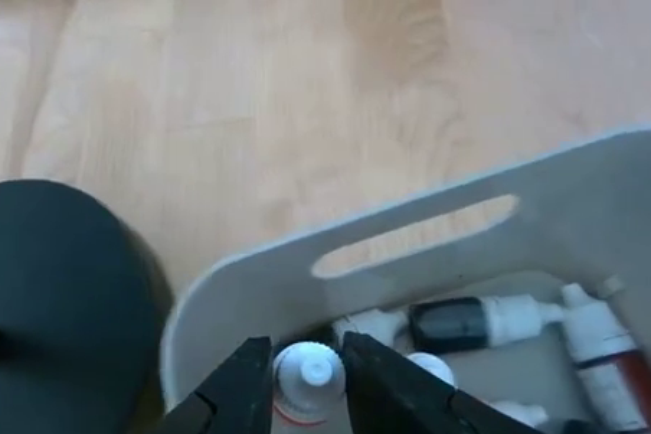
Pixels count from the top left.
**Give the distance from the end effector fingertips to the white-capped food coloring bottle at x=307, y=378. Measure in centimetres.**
1.3cm.

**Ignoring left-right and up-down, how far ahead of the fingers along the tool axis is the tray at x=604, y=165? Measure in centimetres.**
1.3cm.

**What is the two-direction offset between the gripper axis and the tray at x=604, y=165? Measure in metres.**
Right: 0.070m, then up: 0.040m.

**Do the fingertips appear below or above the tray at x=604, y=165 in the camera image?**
Below.

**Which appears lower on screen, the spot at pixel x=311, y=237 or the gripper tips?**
The gripper tips.

